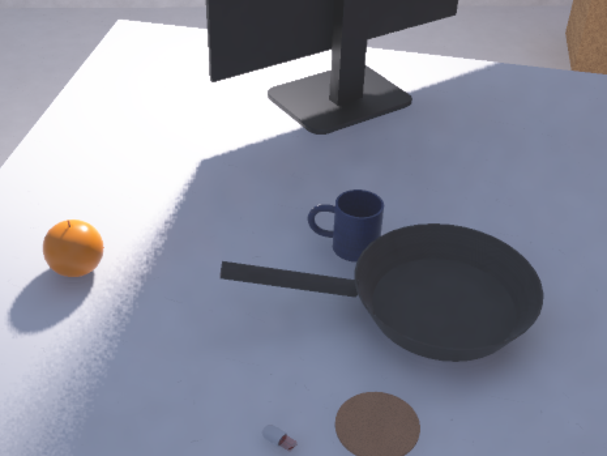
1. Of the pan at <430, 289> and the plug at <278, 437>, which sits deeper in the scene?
the pan
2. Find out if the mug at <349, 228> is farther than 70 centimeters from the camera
yes
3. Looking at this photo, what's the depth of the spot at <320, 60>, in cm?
162.8 centimeters
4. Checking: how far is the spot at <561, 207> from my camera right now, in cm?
128.2 centimeters
